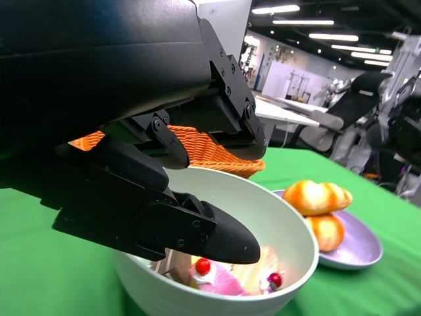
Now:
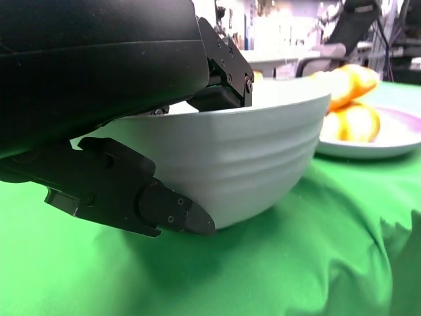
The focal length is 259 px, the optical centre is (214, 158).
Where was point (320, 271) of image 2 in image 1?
out of view
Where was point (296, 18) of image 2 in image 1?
[309, 72]
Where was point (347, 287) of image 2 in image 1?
out of view
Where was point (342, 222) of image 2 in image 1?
out of view
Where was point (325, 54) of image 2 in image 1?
[324, 123]
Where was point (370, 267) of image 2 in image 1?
out of view
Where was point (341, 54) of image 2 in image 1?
[338, 127]
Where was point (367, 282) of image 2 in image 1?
out of view
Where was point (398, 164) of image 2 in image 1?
[347, 278]
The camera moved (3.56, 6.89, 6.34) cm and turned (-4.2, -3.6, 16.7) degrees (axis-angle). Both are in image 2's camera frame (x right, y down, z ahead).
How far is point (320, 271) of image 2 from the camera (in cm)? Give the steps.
Same point in image 1: out of view, so can't triangulate
Estimated depth ≈ 16.1 cm
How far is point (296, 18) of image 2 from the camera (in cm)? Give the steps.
Same point in image 1: (309, 72)
Lens distortion: small
Corrected for the turn = (309, 72) rotated by (4.2, 3.6, -16.7) degrees = (298, 21)
Parallax in y = 21 - 18 = 3 px, too small to triangulate
Estimated depth ≈ 524.3 cm
